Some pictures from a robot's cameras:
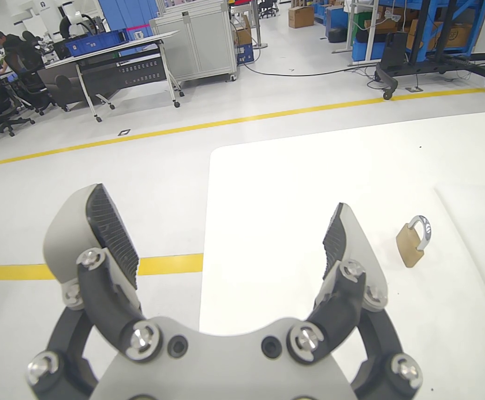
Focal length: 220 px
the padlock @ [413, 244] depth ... 0.269 metres
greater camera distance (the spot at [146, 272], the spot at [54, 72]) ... the spot at [54, 72]
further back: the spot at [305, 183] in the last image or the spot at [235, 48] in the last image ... the spot at [235, 48] in the last image
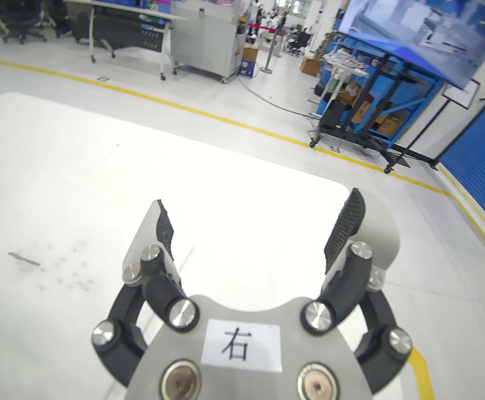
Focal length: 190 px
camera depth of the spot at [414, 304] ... 1.129 metres
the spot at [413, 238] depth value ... 1.517 metres
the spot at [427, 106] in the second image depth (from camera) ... 2.262 metres
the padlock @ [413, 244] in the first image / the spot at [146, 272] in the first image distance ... 1.114 metres
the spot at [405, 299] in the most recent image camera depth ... 1.133 metres
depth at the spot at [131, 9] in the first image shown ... 2.903 metres
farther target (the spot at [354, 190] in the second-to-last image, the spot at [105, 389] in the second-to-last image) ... the spot at [354, 190] in the second-to-last image
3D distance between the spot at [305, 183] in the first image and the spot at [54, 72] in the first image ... 3.937 metres
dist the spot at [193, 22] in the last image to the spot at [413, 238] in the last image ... 3.625 metres
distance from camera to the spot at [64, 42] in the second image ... 2.668 metres
